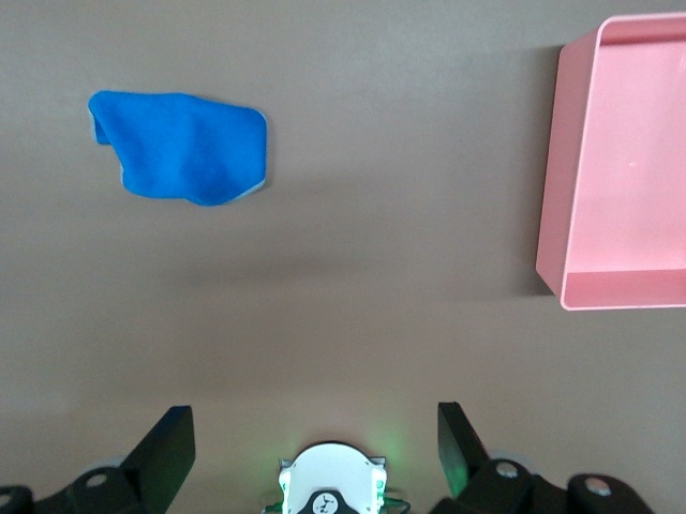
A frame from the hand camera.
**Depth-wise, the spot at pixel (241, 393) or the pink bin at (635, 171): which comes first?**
The pink bin at (635, 171)

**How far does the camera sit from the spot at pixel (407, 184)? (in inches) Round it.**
22 in

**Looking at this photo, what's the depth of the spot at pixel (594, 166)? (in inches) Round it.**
21 in

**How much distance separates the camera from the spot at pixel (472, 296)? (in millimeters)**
614 mm

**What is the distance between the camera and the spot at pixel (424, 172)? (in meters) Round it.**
0.56 m

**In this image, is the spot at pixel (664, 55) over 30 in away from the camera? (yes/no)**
No

